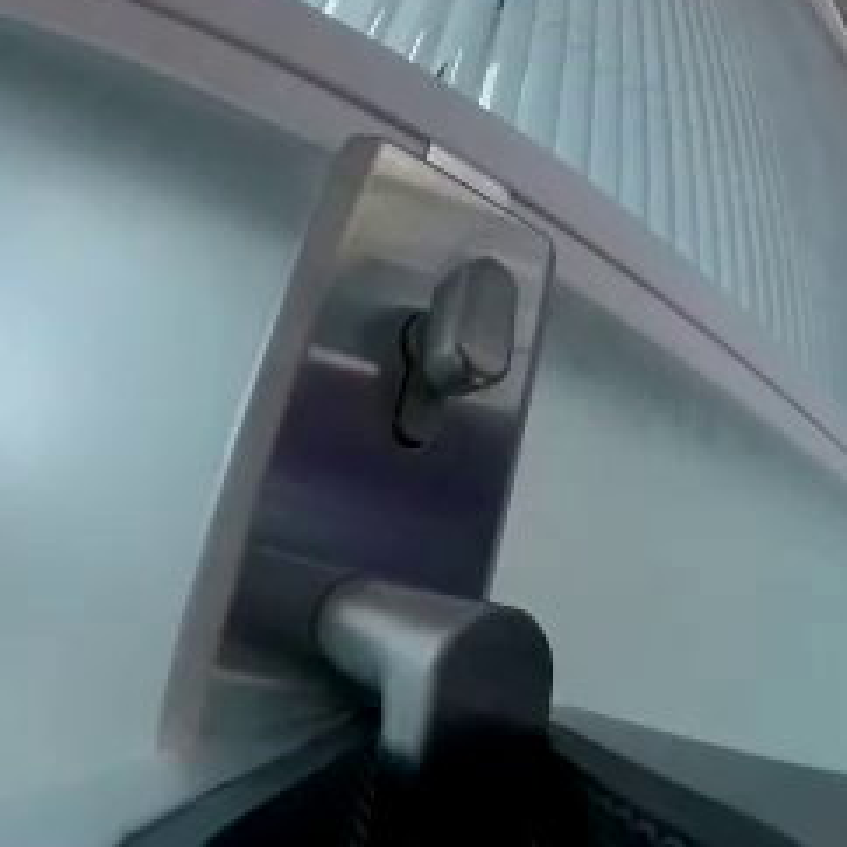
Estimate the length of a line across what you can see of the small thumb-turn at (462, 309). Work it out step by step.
Actual size ≈ 2.8 cm
Edges: (462, 264), (462, 393)
Size in pixels = 393 - 264 = 129 px
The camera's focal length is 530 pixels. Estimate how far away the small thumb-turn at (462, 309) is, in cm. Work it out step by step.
Depth = focal length × actual size / size in pixels = 530 × 2.8 / 129 = 11.5 cm
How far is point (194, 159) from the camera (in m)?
0.152
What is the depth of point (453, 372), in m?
0.110
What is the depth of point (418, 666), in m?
0.083
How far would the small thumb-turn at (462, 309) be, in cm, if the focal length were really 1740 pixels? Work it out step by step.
Depth = focal length × actual size / size in pixels = 1740 × 2.8 / 129 = 37.8 cm
